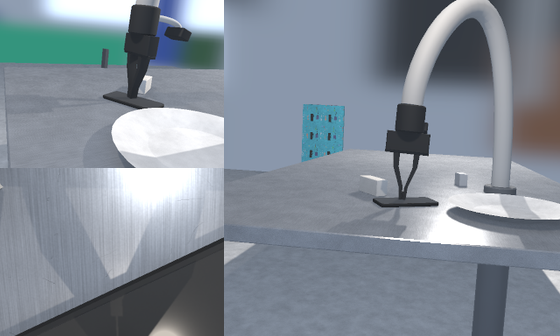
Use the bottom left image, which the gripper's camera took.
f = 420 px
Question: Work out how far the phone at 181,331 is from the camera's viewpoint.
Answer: ~16.7 centimetres.

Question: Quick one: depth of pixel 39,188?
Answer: ~16.3 centimetres.

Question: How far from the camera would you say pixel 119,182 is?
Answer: ~15.9 centimetres.

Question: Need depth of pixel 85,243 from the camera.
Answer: ~16.8 centimetres.

